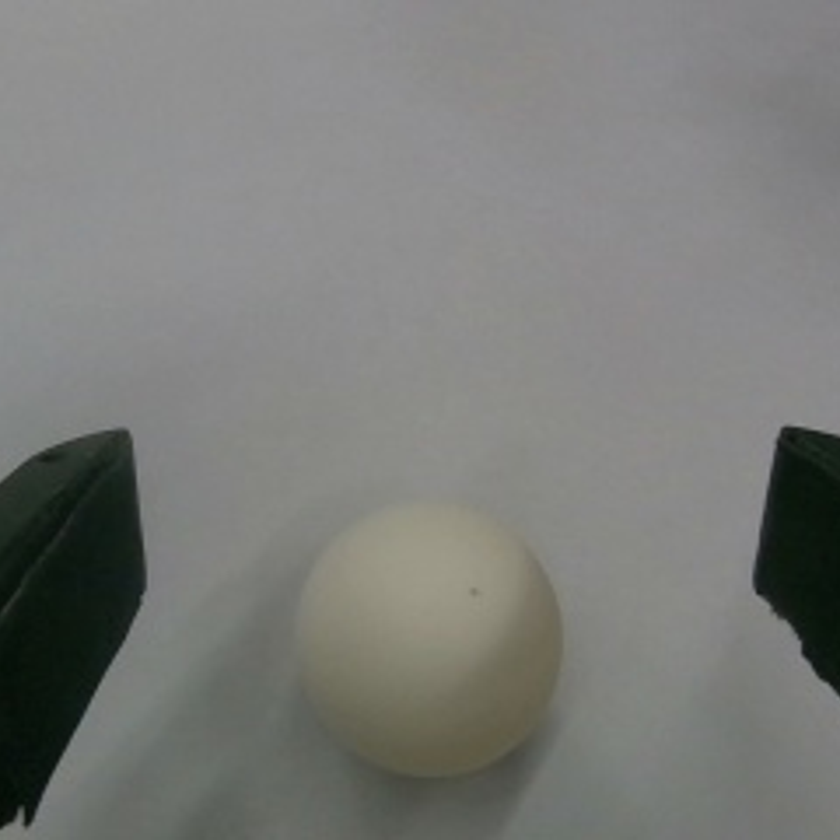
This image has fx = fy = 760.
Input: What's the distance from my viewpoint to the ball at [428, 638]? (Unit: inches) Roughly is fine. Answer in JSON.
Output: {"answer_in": 4}
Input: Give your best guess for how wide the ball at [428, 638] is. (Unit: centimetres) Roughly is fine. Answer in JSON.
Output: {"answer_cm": 4}
